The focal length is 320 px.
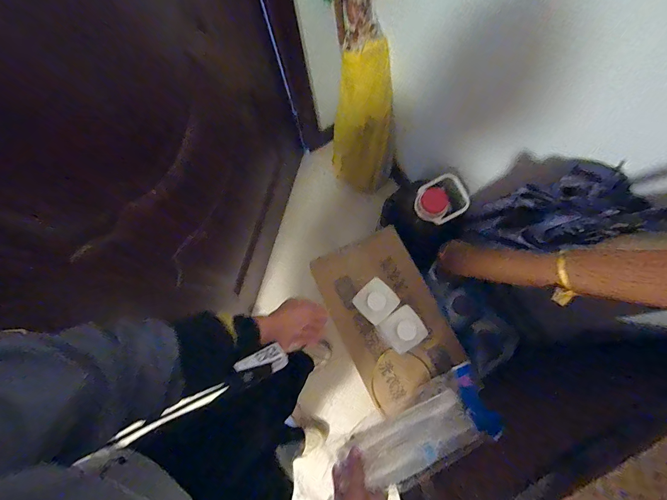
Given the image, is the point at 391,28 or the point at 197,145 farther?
the point at 391,28

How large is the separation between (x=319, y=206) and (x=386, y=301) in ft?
2.658

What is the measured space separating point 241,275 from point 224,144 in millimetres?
428

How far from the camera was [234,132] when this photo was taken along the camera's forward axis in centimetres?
90.7

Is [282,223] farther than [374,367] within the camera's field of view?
Yes

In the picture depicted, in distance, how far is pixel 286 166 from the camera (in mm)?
1245

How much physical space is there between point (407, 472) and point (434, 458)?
49mm

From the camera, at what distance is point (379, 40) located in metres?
0.842

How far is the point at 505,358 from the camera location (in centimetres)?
87.0

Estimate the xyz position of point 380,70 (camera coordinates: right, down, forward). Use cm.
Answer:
(13.8, -52.4, 92.3)

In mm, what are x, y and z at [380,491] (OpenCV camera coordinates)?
(66, 341, 445)

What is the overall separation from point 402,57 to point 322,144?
484 millimetres

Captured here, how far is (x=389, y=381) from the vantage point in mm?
809

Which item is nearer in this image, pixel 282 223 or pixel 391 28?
pixel 391 28

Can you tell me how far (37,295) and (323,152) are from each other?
1061 millimetres

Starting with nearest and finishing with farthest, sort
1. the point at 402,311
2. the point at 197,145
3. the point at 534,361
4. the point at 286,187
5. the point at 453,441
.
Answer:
the point at 453,441, the point at 402,311, the point at 197,145, the point at 534,361, the point at 286,187

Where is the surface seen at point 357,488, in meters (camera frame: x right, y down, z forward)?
(0.033, 0.328, 0.433)

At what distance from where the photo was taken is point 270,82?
917 mm

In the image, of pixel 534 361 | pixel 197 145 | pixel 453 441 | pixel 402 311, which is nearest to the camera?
pixel 453 441

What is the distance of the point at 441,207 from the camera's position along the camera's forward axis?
2.766 feet

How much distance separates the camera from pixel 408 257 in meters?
0.867

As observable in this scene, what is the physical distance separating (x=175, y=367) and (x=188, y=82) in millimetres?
607

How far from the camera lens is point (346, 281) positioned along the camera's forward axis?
851 millimetres
